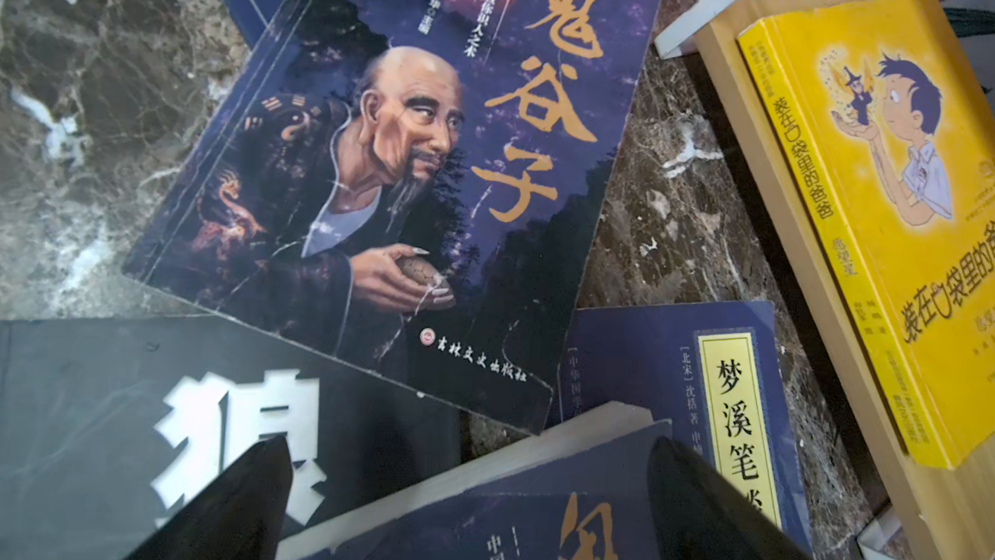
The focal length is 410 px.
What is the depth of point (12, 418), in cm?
11.6
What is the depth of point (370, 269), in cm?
14.1
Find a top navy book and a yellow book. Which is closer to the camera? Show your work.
Top navy book: pixel (377, 214), depth ≈ 14.7 cm
Yellow book: pixel (890, 139), depth ≈ 21.3 cm
Depths: 14.7 < 21.3
Closer to the camera: top navy book
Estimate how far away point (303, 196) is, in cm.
14.2
